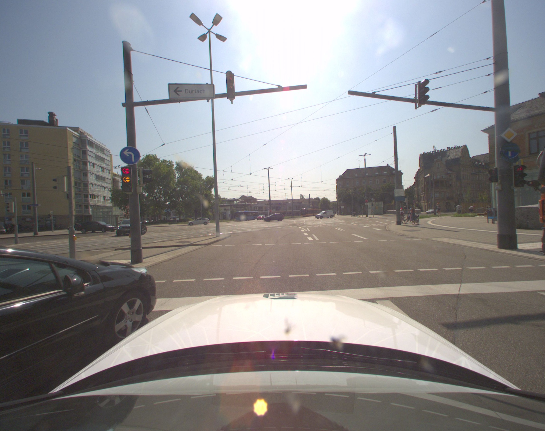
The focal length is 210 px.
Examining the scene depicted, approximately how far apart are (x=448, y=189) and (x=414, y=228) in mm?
82262

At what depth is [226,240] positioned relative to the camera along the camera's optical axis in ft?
41.6

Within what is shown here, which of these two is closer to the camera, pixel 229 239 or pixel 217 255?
pixel 217 255

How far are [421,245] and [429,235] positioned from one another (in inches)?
182

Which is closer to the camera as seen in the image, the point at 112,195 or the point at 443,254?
the point at 443,254

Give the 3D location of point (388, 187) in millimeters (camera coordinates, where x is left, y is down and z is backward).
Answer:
(-41353, -9708, -73272)

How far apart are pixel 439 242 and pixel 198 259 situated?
11.3 meters

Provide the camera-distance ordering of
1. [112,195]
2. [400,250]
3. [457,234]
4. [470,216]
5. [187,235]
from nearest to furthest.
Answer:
1. [400,250]
2. [457,234]
3. [187,235]
4. [470,216]
5. [112,195]

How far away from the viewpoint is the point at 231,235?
636 inches

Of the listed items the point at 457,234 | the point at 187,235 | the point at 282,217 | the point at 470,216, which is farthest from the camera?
the point at 282,217

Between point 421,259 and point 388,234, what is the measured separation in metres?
8.65

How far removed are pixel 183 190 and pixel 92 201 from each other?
23.5 meters

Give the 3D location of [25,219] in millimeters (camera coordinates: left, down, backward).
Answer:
(53527, 941, -46403)

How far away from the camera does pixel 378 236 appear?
13.2 meters

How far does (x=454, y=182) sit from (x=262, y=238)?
3788 inches

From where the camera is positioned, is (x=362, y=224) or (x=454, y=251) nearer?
(x=454, y=251)

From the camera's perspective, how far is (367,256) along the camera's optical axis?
23.8 ft

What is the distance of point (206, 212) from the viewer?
79613 mm

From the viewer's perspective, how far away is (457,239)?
10.7 m

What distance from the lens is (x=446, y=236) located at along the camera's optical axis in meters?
12.0

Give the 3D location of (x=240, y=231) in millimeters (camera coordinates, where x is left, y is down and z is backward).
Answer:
(2942, 1474, -19460)

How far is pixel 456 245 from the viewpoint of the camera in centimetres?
940

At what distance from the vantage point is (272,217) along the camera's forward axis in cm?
4598
